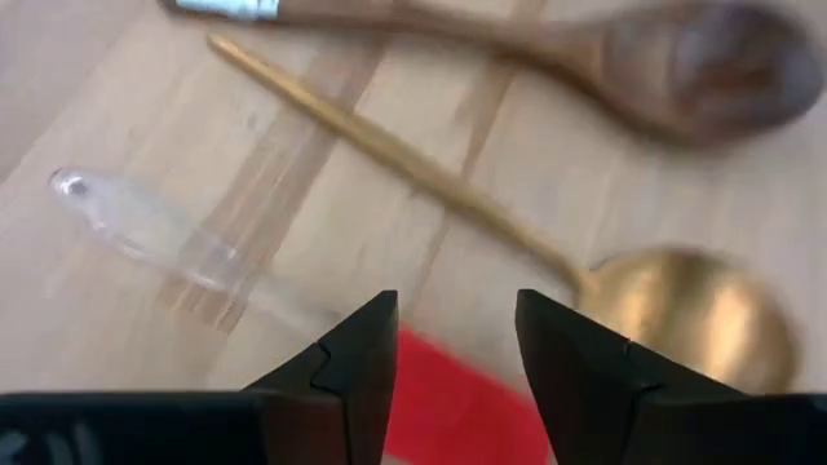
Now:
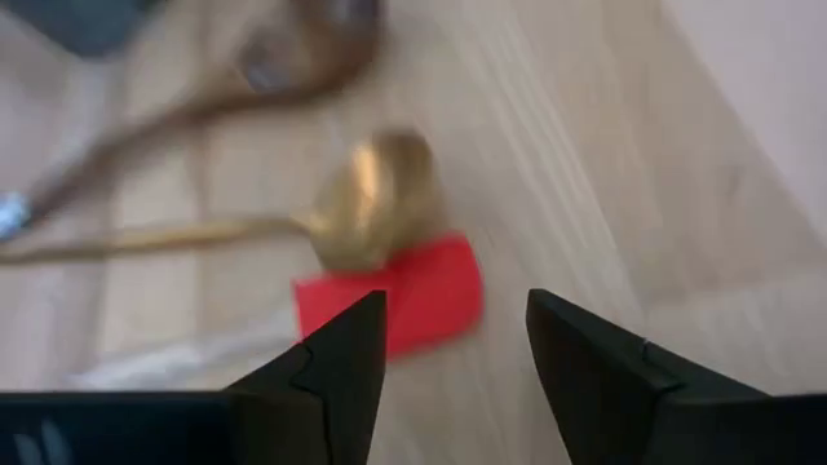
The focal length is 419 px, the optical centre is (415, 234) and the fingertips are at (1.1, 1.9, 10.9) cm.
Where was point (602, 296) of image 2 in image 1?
out of view
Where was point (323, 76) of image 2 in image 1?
[671, 127]
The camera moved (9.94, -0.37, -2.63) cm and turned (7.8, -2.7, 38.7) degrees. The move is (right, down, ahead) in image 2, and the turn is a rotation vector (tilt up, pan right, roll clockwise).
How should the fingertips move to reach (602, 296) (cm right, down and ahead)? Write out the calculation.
Match in image 1: out of view, so can't triangulate
Depth ≈ 12.1 cm
Right of the camera = (x - centre x) * depth / focal length = (602 - 415) * 12.1 / 419 = 5.4 cm
Down from the camera = (y - centre y) * depth / focal length = (296 - 234) * 12.1 / 419 = 1.8 cm
Offset = (right, down, depth) - fingertips = (5.4, 1.8, 12.1) - (1.1, 1.9, 10.9) = (4.3, -0.1, 1.2) cm
Between the fingers? maybe
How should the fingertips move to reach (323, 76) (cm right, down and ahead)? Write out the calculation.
Match in image 1: (671, 127)
Lens distortion: small
Corrected for the turn = (671, 127) rotated by (-7.8, 2.7, -38.7) degrees = (581, 42)
Parallax in x = 581 - 323 = 258 px
Pixels from centre = 581 - 415 = 166 px
Depth = (focal length * move right - pixels from centre * move ahead) / parallax = (419 * 9.94 - 166 * (-2.63)) / 258 = (4164.86 - (-436.58)) / 258 = 4601.44 / 258 = 17.8 cm
Right of the camera = (x - centre x) * depth / focal length = (323 - 415) * 17.8 / 419 = -3.9 cm
Down from the camera = (y - centre y) * depth / focal length = (76 - 234) * 17.8 / 419 = -6.7 cm
Offset = (right, down, depth) - fingertips = (-3.9, -6.7, 17.8) - (1.1, 1.9, 10.9) = (-5.0, -8.6, 6.9) cm
Between the fingers? no
